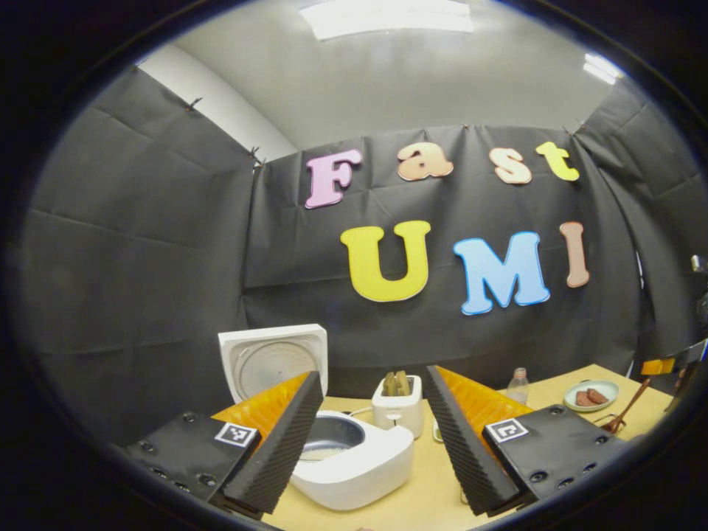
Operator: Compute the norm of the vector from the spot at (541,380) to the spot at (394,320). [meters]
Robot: 0.692 m
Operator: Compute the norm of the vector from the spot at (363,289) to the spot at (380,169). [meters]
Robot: 0.650 m
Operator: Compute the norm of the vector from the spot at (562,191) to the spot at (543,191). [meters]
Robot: 0.116 m
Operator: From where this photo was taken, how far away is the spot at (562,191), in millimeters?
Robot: 695 mm
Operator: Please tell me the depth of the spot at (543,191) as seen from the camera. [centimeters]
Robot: 73.4 cm
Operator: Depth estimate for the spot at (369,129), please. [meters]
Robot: 2.368 m
